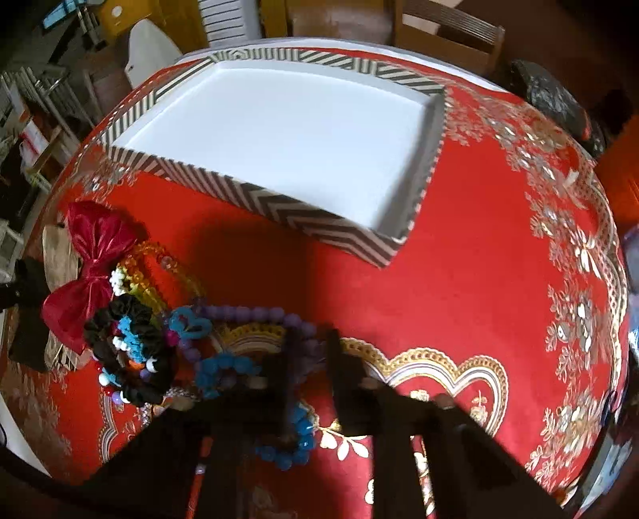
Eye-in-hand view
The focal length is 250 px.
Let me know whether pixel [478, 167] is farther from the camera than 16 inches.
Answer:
No.
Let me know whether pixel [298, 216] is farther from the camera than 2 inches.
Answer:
Yes.
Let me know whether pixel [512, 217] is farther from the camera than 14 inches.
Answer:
No.
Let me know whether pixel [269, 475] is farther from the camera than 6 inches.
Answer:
No.
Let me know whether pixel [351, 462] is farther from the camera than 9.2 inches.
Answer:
No.
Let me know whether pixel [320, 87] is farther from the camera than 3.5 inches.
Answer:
Yes.
